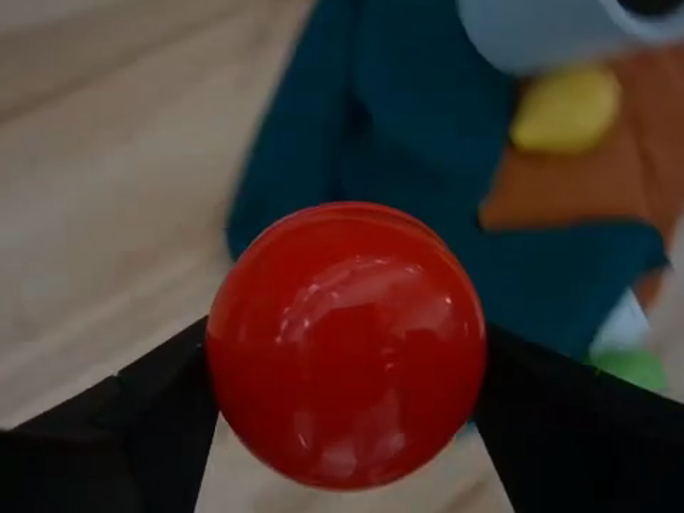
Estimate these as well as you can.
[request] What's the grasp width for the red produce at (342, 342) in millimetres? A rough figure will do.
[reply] 51 millimetres
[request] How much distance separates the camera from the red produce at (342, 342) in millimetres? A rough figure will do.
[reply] 76 millimetres
